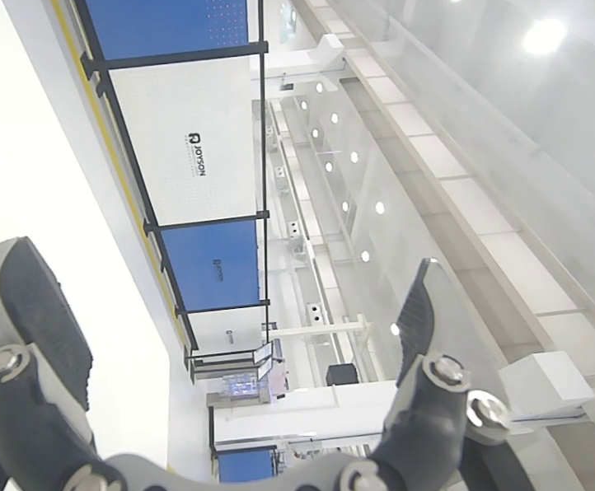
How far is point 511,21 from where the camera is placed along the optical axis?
368.0cm

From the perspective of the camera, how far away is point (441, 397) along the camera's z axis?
8.3cm

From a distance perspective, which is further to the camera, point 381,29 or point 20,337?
point 381,29

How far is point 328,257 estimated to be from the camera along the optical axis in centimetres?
574.8

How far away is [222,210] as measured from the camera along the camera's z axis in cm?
222.2

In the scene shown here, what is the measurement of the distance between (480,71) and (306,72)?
8.468ft

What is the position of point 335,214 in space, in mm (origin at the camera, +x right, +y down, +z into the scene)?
(524, -529, 6082)

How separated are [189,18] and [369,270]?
4.437 metres

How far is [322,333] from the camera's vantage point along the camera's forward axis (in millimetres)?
4916

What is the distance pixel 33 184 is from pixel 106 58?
150.7cm

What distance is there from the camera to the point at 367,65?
5497mm

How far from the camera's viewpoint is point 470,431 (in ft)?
0.290

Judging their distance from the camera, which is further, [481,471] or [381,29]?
[381,29]

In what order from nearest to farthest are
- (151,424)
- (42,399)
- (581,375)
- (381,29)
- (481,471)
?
(42,399) < (481,471) < (151,424) < (581,375) < (381,29)

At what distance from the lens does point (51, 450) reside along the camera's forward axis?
0.061 m

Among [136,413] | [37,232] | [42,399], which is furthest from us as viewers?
[136,413]

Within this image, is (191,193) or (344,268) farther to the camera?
(344,268)

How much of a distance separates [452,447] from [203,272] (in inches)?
102.11

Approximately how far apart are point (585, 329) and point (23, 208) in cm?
403.8

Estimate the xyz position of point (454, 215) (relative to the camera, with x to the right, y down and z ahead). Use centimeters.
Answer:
(159.5, -36.0, 437.7)

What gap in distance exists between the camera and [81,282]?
0.438 meters

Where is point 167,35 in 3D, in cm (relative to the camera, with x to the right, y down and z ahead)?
(-56.8, -92.2, 144.2)

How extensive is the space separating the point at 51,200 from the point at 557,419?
12.284 feet
